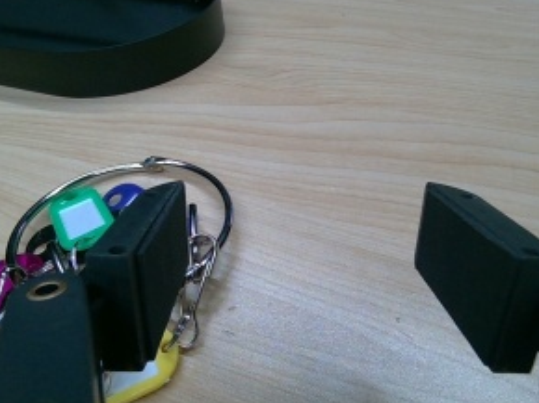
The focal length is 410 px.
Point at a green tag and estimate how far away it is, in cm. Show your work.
Pixel: (82, 218)
Opposite edges: (55, 231), (104, 206)
Size in pixels = √((104 − 55)² + (231 − 206)²) = 55 px
True size ≈ 2.1 cm
Depth = focal length × true size ÷ size in pixels = 410 × 2.1 ÷ 55 = 15.7 cm
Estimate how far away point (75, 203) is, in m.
0.175
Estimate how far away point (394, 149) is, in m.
0.201
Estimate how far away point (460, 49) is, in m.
0.266
